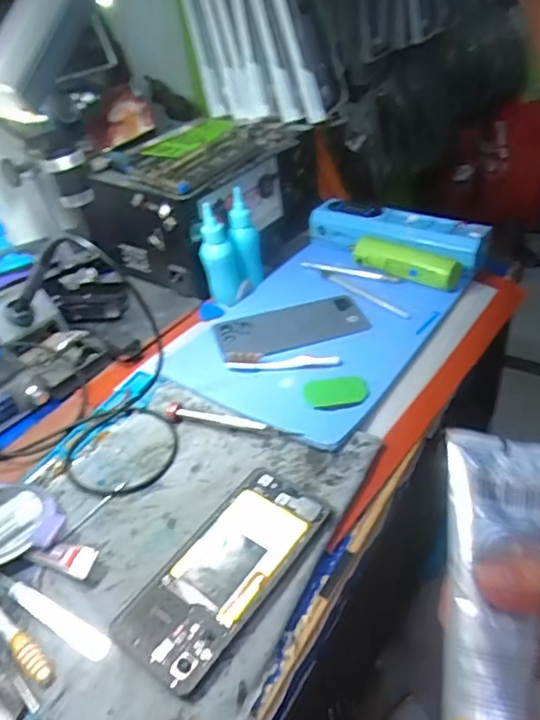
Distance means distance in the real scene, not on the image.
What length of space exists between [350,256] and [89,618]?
470 mm

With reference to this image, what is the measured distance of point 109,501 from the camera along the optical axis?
1.479 ft

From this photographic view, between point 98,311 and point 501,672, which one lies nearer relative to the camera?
point 501,672

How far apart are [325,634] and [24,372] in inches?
13.97

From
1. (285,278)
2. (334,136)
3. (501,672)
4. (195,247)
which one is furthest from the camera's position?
(334,136)

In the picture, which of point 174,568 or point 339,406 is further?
point 339,406

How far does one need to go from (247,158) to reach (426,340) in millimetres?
283

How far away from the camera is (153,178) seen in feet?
1.949

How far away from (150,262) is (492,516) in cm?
50.4

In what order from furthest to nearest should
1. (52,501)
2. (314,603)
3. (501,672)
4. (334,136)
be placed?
(334,136) → (52,501) → (314,603) → (501,672)

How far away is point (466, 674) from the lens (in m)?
0.262

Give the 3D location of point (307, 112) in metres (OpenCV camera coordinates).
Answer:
(0.046, -0.307, 0.707)

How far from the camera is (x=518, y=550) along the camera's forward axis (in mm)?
282

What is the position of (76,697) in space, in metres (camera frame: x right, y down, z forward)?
(-0.115, 0.200, 0.337)

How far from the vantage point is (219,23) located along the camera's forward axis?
67.5 centimetres

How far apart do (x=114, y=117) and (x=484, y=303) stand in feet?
1.565

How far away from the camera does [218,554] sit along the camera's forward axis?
39.4 cm

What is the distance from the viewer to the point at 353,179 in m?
1.000

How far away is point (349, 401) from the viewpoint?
1.665 feet

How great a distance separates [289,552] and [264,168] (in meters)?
0.450

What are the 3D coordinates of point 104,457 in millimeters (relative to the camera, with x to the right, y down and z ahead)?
(-141, 83, 485)

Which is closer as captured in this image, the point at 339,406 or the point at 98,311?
the point at 339,406

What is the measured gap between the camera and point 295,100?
69.1 cm
